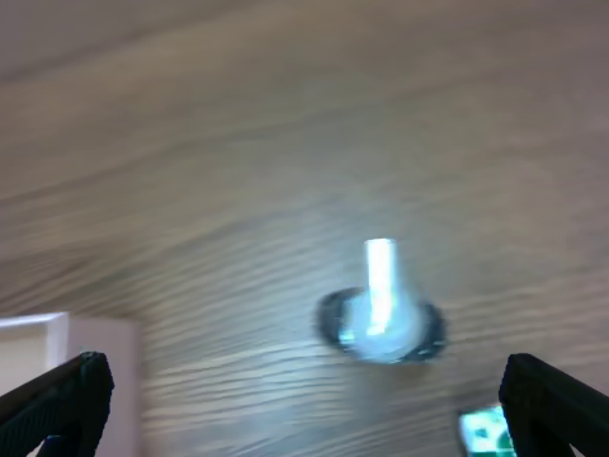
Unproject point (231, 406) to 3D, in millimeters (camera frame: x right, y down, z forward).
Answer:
(-62, 153, 352)

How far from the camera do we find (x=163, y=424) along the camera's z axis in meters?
0.355

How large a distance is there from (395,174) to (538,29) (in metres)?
0.211

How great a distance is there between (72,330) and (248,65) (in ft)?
1.019

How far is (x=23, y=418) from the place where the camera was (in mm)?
67

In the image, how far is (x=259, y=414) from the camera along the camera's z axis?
0.347 m

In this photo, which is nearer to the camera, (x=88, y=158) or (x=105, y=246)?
(x=105, y=246)

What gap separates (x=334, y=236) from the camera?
381 mm

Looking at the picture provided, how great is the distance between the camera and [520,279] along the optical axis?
349 mm

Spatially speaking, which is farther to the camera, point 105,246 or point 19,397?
point 105,246

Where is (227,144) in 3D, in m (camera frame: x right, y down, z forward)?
(-0.079, -0.087, 0.421)

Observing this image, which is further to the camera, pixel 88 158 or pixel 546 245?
pixel 88 158

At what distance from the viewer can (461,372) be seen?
336 millimetres

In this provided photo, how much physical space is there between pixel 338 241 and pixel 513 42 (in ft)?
0.880

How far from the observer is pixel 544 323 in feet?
1.109

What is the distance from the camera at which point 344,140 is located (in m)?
0.405

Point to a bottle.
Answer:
(379, 316)

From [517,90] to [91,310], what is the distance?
0.460 meters
